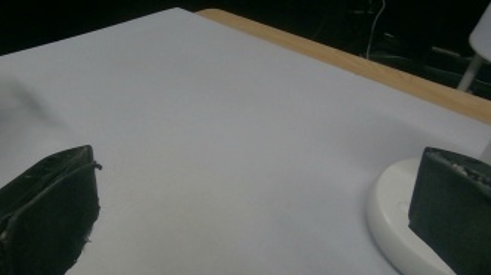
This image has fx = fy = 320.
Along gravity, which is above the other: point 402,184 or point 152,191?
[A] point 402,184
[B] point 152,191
A
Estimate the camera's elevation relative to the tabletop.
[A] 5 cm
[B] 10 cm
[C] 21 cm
C
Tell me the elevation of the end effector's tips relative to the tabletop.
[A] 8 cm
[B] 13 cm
B
